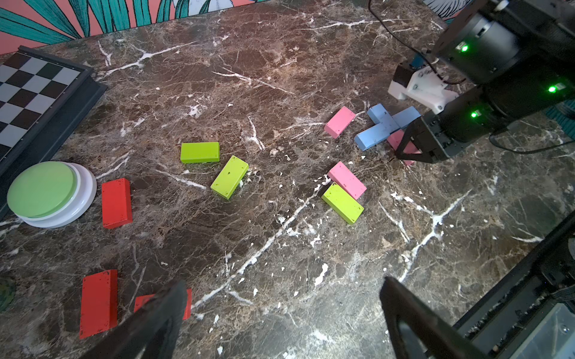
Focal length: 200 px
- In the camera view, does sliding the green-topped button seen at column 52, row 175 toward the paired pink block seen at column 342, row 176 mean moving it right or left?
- Right.
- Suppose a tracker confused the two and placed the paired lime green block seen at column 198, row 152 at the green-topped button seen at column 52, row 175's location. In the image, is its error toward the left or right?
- Left.
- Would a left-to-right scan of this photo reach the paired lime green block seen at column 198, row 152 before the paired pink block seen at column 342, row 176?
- Yes.
